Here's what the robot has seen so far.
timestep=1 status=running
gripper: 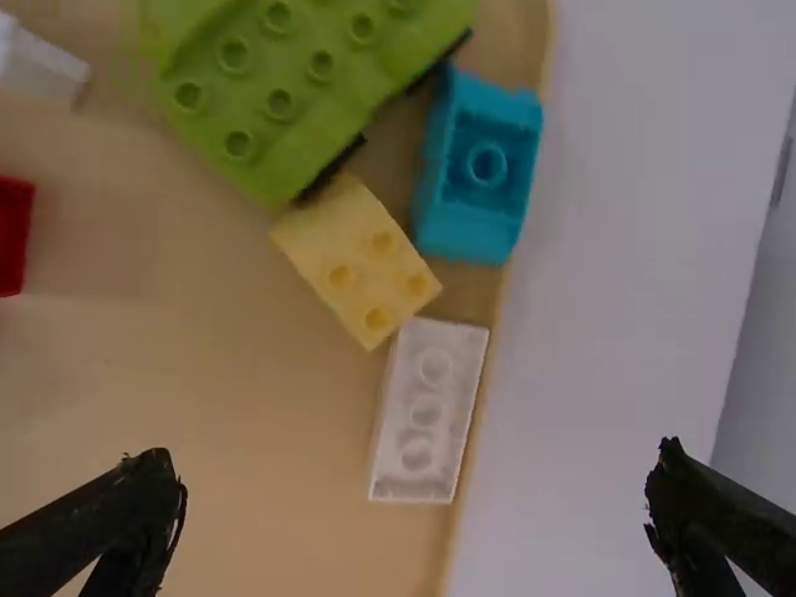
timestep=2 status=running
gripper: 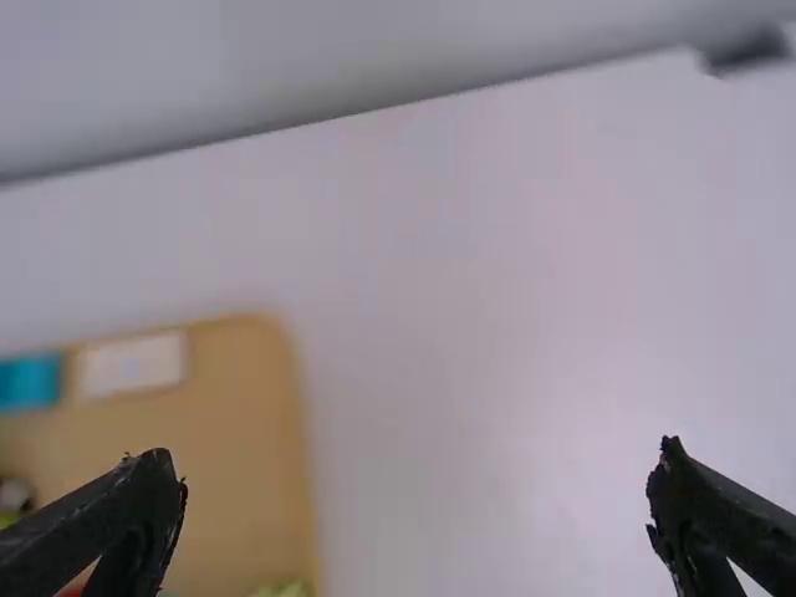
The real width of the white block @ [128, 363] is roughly 0.035 m.
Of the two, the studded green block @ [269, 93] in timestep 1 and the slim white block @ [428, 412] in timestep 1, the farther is the slim white block.
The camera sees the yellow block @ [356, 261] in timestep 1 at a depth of 0.145 m.
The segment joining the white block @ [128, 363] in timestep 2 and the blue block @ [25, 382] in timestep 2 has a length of 0.060 m.
